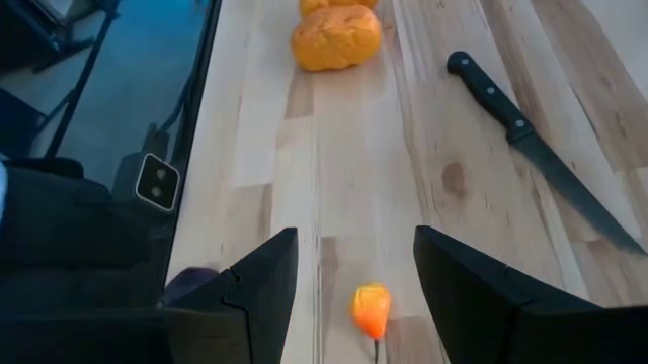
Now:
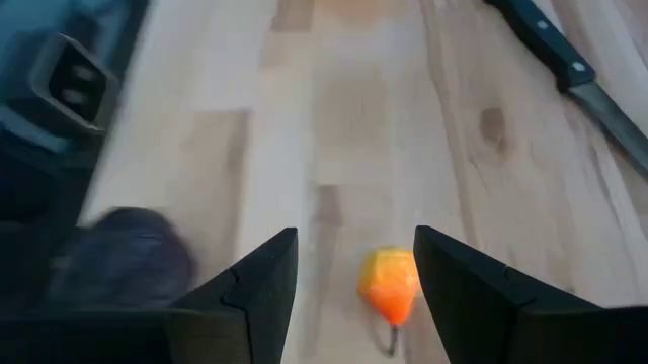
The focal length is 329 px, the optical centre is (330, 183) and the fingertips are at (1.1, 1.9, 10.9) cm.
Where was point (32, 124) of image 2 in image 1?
[133, 214]
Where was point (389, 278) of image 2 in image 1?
[366, 306]
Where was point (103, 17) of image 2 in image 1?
[169, 128]
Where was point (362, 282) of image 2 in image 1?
[353, 309]
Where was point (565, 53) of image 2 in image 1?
[509, 113]
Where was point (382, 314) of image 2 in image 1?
[366, 332]
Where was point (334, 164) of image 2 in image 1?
[333, 220]
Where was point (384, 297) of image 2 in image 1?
[367, 319]
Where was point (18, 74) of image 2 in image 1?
[123, 185]
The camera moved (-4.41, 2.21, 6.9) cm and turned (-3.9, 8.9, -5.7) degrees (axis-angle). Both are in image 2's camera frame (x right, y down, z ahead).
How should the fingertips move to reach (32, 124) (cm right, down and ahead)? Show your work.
In image 1: (133, 214)
Lens distortion: small
With the camera's turn undone = (133, 214) rotated by (3.9, -8.9, 5.7) degrees = (55, 169)
Shift in y = 169 - 124 = 45 px
Pixels from centre = 169 - 183 = -14 px
Depth = (focal length · move down - pixels from centre · move ahead) / shift = (329 · 2.21 - (-14) · 6.9) / 45 = (727.09 - (-96.6)) / 45 = 823.69 / 45 = 18.3 cm
Right of the camera ≈ -16.8 cm
Down from the camera ≈ -3.3 cm
From the fingertips = (right, down, depth) - fingertips = (-16.8, -3.3, 18.3) - (1.1, 1.9, 10.9) = (-17.9, -5.2, 7.4) cm
Between the fingers? no
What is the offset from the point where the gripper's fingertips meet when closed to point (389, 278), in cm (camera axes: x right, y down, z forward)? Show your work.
In image 1: (366, 306)
Lens distortion: small
With the camera's turn undone = (366, 306) rotated by (3.9, -8.9, 5.7) degrees = (304, 281)
Shift in x = 304 - 389 = -85 px
Pixels from centre = 304 - 330 = -26 px
Depth = (focal length · move right - pixels from centre · move ahead) / shift = (329 · (-4.41) - (-26) · 6.9) / (-85) = (-1450.89 - (-179.4)) / (-85) = -1271.49 / (-85) = 15.0 cm
Right of the camera = (x - centre x) · depth / focal length = (389 - 330) · 15.0 / 329 = 2.7 cm
Down from the camera = (y - centre y) · depth / focal length = (278 - 183) · 15.0 / 329 = 4.3 cm
From the fingertips = (right, down, depth) - fingertips = (2.7, 4.3, 15.0) - (1.1, 1.9, 10.9) = (1.6, 2.4, 4.1) cm
Between the fingers? no
